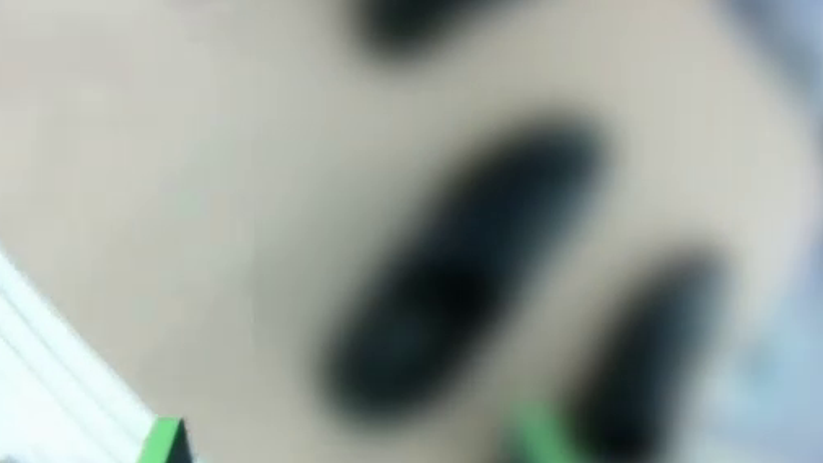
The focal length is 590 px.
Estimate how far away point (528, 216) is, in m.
0.431
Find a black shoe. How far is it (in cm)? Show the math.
Location: (479, 251)
Endpoints: (420, 233), (511, 302)
Size in pixels = sqrt((511 - 420)**2 + (302 - 233)**2) = 114 px
True size ~ 8.5 cm
Depth = focal length * true size / size in pixels = 590 * 8.5 / 114 = 44.0 cm
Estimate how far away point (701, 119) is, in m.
0.443
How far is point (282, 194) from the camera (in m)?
0.424
